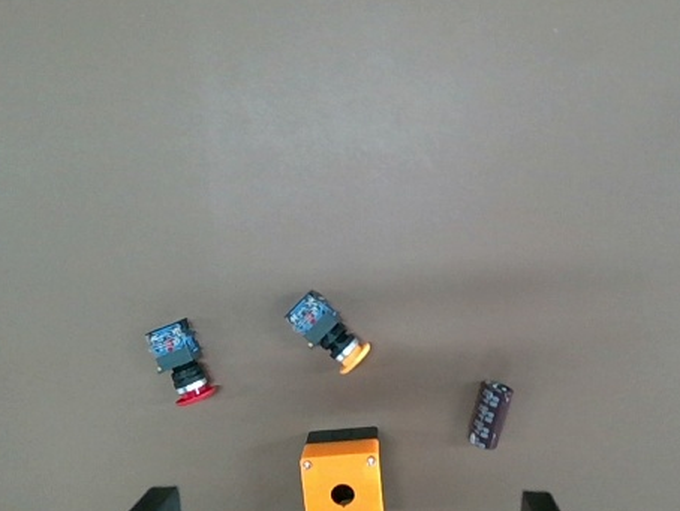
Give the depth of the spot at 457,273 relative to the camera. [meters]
~0.551 m
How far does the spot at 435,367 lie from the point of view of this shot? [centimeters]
~56.3 cm
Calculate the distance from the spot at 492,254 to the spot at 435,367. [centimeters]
~12.5 cm
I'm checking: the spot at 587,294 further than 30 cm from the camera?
yes
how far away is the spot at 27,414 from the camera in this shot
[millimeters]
~594 mm
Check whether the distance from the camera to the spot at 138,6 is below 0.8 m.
yes
